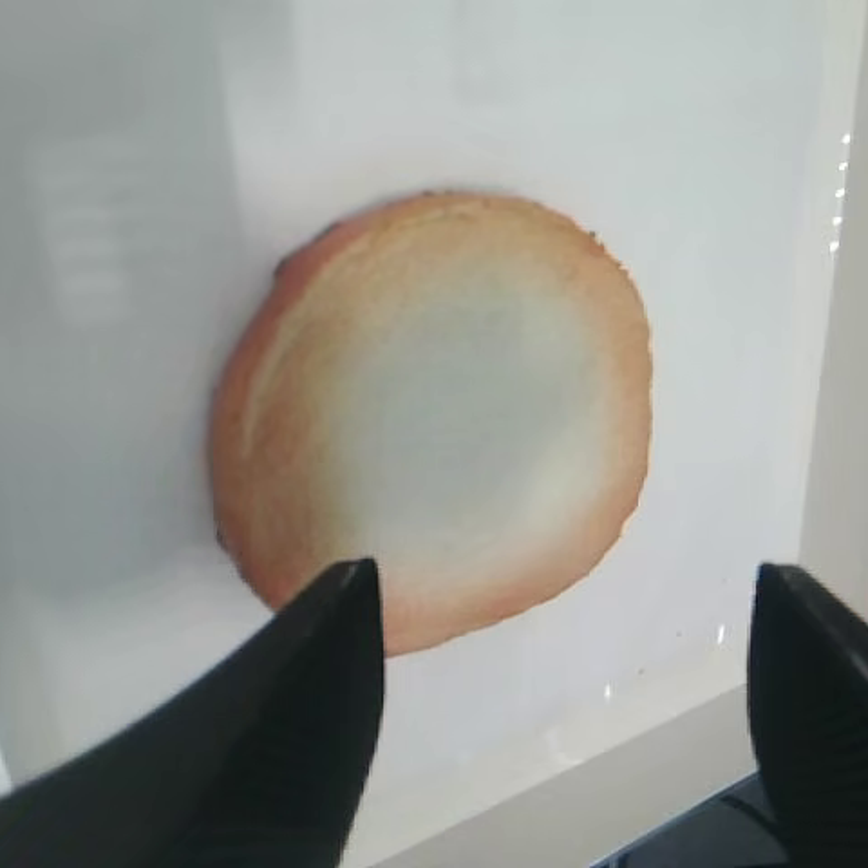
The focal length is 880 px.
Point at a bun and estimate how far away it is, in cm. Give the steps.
Pixel: (429, 411)
Opposite edges: (430, 196), (430, 644)
Size in pixels = 644 - 196 = 448 px
Physical size ≈ 9.1 cm
Depth = focal length * physical size / size in pixels = 880 * 9.1 / 448 = 17.9 cm
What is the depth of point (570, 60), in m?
0.183
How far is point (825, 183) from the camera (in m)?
0.239
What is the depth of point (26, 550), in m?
0.147
